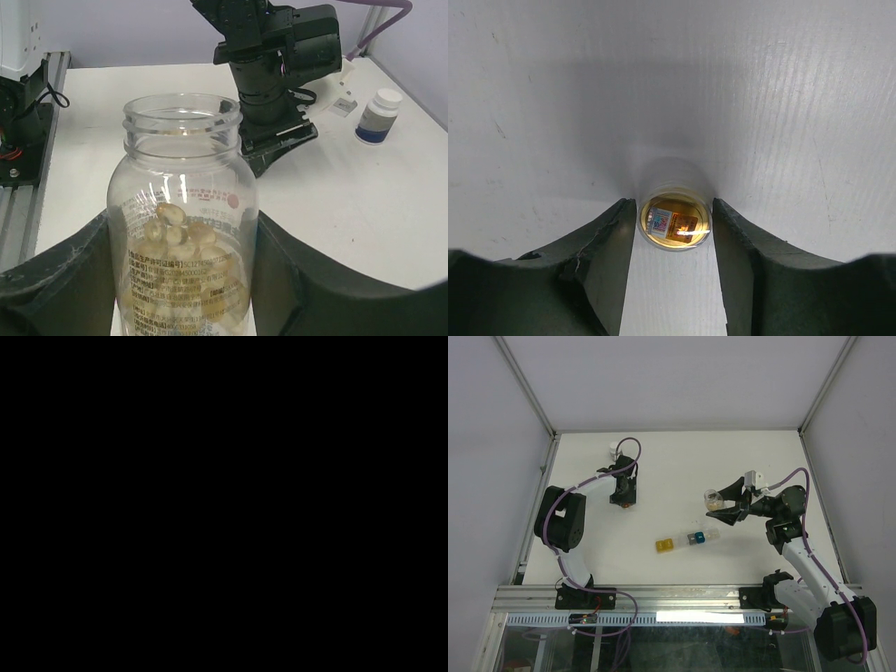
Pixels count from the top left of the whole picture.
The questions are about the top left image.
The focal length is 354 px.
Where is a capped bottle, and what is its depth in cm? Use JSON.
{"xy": [375, 116], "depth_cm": 57.3}
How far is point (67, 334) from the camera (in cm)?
7.8
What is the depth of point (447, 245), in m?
0.46
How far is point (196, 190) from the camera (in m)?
0.10
